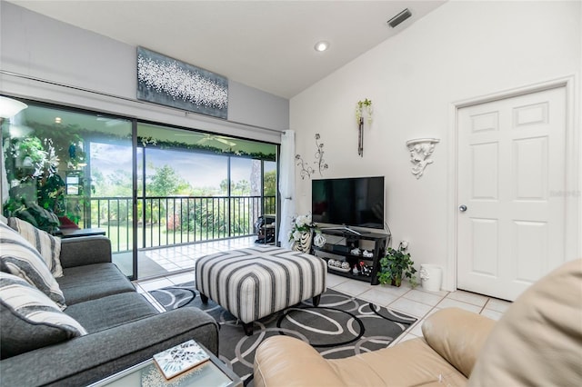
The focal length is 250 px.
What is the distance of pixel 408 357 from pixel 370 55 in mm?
3411

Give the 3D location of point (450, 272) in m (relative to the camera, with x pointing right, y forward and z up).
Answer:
(1.70, 2.61, -0.85)

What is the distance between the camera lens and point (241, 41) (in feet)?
9.39

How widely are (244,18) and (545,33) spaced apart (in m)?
2.72

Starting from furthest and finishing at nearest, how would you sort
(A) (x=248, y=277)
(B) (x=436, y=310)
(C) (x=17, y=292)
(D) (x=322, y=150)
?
(D) (x=322, y=150)
(B) (x=436, y=310)
(A) (x=248, y=277)
(C) (x=17, y=292)

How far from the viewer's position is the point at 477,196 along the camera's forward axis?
252 centimetres

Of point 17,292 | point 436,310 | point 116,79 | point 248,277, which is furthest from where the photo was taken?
point 116,79

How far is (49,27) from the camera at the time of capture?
7.38 ft

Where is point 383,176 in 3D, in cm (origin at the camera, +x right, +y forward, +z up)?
(113, 302, 21)

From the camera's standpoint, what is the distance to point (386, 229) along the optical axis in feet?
10.2

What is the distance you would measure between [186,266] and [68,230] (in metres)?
1.44

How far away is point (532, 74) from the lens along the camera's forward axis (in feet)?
7.09

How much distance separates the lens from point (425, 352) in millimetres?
1054

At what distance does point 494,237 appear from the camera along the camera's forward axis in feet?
7.99

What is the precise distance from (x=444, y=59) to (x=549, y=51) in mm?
821

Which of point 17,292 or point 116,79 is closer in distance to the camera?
point 17,292

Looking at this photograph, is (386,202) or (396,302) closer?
(396,302)

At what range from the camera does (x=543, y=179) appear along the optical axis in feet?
7.13

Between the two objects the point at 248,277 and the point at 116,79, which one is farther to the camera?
the point at 116,79

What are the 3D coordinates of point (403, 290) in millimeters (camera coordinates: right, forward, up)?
(1220, 2670, -1052)

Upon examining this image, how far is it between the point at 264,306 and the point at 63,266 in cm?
160

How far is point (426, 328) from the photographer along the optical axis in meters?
1.13

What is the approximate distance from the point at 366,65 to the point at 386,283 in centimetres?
281
